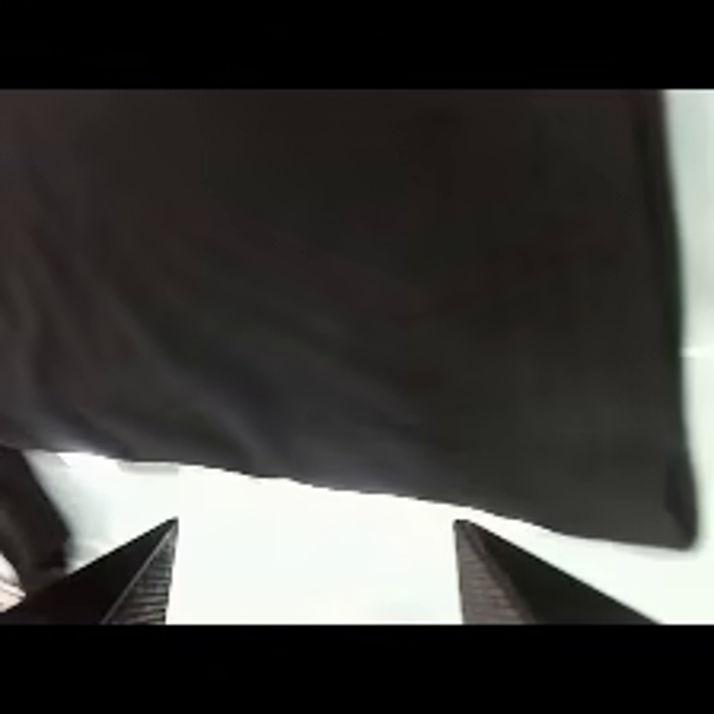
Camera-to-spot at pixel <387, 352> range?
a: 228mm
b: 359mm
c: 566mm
a

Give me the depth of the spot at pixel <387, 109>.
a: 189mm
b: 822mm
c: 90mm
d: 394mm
a

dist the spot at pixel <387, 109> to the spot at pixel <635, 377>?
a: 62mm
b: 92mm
b

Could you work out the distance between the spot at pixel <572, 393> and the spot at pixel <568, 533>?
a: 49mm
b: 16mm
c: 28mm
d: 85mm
a

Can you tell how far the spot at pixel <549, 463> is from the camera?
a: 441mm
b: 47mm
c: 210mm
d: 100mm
c

